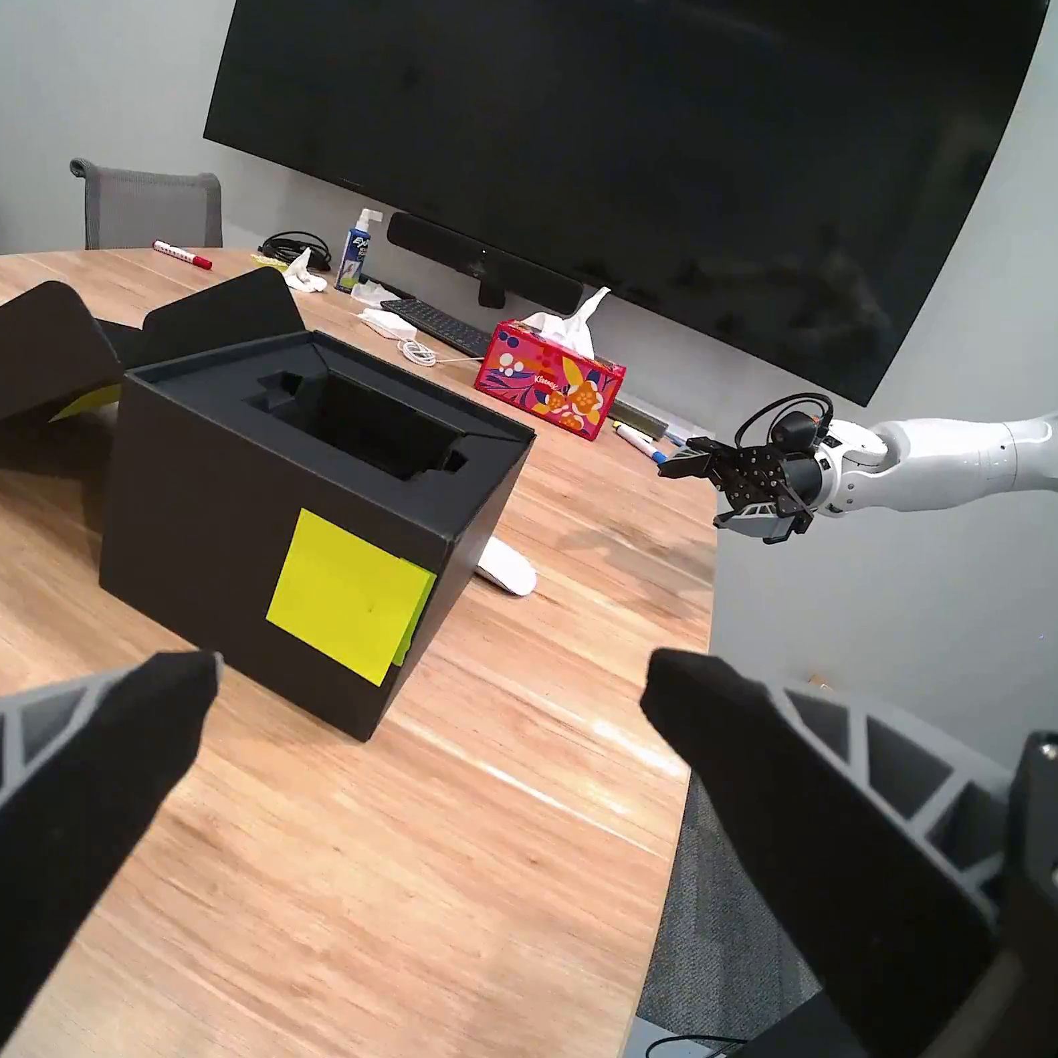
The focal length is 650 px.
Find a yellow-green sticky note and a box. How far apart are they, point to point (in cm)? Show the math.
Yellow-green sticky note: pixel (348, 604), depth: about 34.9 cm
Box: pixel (204, 516), depth: about 36.4 cm
Gap across the image: about 9.7 cm
Depth gap = 36.4 - 34.9 = 1.5 cm
Total distance = sqrt(gap across the image^2 + depth gap^2) = sqrt(9.7^2 + 1.5^2) = 9.8 cm
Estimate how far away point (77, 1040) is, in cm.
20.4
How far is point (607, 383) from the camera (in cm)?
106.2
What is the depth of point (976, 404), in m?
1.25
